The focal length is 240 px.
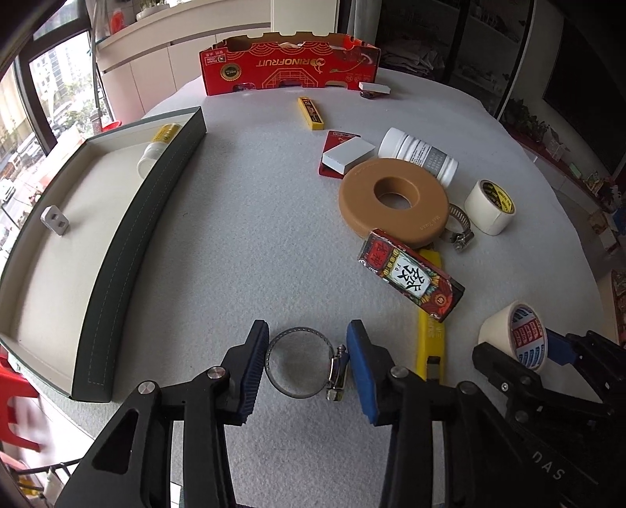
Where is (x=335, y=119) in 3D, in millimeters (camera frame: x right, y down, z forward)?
(35, -181, 254)

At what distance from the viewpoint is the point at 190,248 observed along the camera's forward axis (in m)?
0.154

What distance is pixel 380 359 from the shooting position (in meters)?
0.086

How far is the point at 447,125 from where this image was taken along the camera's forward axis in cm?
28.9

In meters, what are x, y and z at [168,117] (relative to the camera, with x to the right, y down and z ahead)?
(-0.162, -0.174, 0.205)

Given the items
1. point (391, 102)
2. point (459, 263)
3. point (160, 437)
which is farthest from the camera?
point (391, 102)

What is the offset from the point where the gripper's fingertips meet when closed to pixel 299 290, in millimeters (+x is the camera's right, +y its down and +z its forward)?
(-4, -21, 11)

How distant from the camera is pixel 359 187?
16.3 centimetres

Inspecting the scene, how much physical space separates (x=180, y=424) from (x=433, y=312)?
0.507 feet

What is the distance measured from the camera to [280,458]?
0.093m

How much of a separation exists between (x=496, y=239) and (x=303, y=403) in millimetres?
212

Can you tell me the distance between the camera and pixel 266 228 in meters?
0.164

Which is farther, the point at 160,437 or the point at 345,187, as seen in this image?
the point at 345,187

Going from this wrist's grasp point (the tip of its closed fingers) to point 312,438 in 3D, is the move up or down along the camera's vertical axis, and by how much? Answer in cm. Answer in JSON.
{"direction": "down", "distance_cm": 5.3}

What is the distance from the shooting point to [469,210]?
18.0 cm

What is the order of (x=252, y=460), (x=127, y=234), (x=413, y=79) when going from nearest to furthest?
(x=252, y=460) < (x=127, y=234) < (x=413, y=79)

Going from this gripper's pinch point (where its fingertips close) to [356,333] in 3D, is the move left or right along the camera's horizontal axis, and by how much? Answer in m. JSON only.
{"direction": "right", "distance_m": 0.023}

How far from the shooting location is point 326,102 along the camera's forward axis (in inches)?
11.21

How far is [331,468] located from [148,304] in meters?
0.146

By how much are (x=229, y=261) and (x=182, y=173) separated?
0.119 meters

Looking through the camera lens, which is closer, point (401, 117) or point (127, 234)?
point (127, 234)

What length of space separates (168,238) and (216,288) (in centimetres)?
6.1

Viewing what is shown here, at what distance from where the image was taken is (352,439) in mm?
100

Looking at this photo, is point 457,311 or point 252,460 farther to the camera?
point 457,311

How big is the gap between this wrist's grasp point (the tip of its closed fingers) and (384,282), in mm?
58

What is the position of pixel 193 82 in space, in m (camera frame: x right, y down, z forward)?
(-0.252, -0.410, 0.370)

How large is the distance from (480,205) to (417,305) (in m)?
0.115
